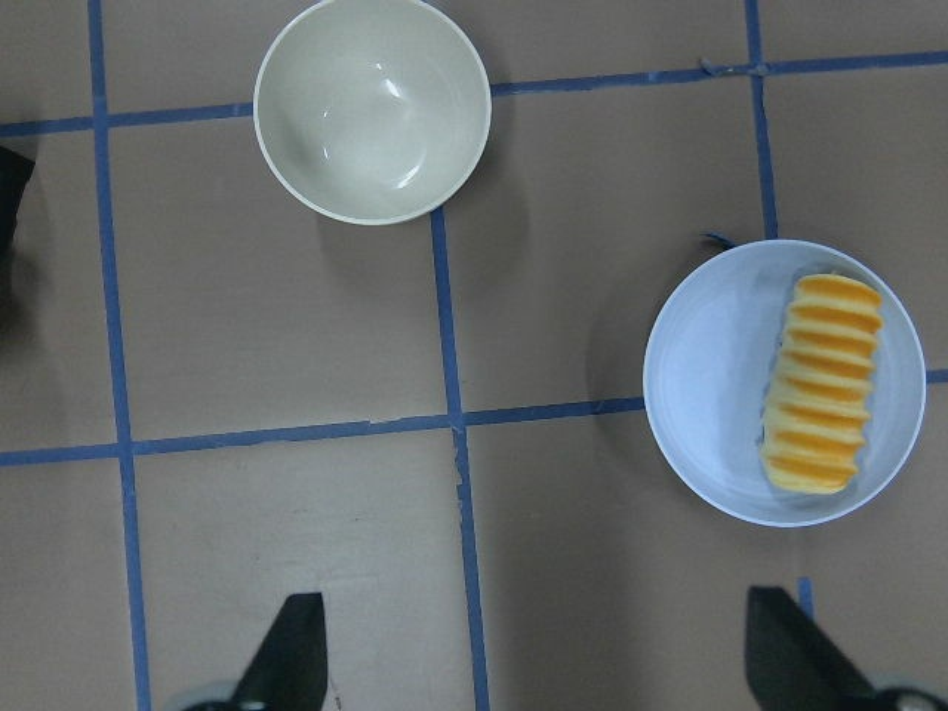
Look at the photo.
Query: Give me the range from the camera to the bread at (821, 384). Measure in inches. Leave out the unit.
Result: 18
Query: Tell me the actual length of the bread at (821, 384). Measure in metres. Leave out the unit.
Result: 0.15
